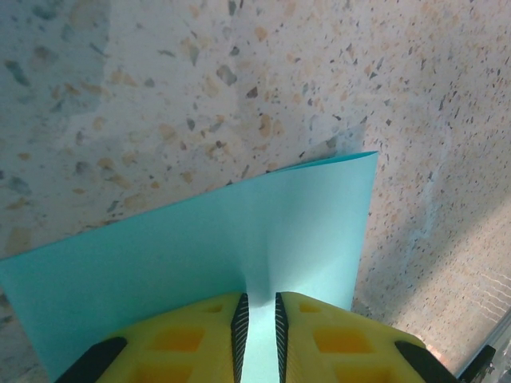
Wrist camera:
the paper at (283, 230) vertical misalignment, end effector frame: 0.8 in up
the paper forward distance from tips along the gripper's pointing direction: 0.3 in
fingertip-to-paper lateral offset: 0.3 in to the right
